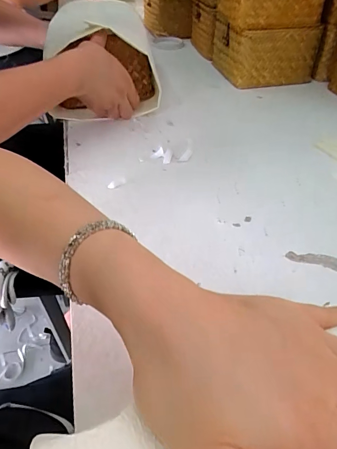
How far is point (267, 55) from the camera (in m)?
0.69
